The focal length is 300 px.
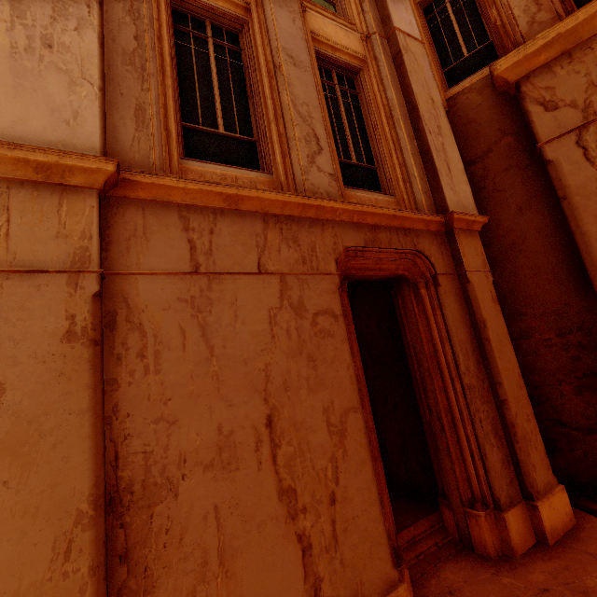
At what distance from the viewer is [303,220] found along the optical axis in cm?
362

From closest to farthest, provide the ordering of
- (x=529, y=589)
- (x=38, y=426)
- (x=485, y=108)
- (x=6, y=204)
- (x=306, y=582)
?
(x=38, y=426)
(x=6, y=204)
(x=306, y=582)
(x=529, y=589)
(x=485, y=108)

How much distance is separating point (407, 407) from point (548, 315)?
2969 mm

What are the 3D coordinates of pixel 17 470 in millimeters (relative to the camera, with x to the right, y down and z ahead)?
(-1734, 1061, 1841)

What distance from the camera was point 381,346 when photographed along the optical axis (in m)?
5.79

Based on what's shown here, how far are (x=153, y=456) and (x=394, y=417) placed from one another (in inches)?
176

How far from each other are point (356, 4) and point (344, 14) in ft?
0.92

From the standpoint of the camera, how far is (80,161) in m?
2.36

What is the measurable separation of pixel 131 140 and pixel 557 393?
7192 millimetres

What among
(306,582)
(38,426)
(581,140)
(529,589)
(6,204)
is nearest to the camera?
(38,426)

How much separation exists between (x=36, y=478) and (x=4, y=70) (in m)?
3.05

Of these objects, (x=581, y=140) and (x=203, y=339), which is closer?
(x=203, y=339)

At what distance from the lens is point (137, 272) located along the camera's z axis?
2598 mm

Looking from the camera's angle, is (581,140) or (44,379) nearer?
(44,379)

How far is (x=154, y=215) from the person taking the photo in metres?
2.82

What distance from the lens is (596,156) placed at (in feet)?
15.7

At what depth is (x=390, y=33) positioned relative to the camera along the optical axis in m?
5.65

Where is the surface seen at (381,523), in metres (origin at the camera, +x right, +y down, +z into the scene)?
(0.84, 2.28, 3.02)

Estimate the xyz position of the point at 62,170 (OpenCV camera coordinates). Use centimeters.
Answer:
(-185, -100, 234)

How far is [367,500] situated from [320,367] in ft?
4.58

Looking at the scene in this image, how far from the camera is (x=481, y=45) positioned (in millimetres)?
6508

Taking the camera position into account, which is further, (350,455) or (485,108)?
(485,108)

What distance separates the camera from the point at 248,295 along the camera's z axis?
9.96 feet
